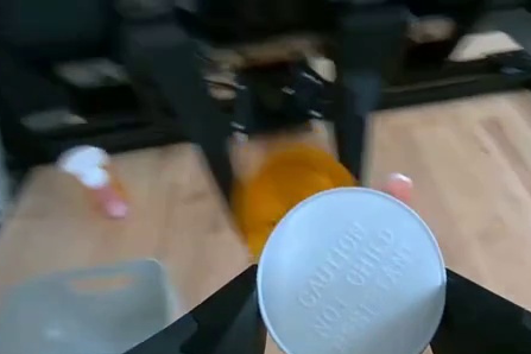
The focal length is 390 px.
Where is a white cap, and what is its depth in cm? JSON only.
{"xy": [351, 269], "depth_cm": 9.0}
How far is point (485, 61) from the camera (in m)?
0.581
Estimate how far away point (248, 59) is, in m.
0.163
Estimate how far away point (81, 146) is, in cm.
55.0
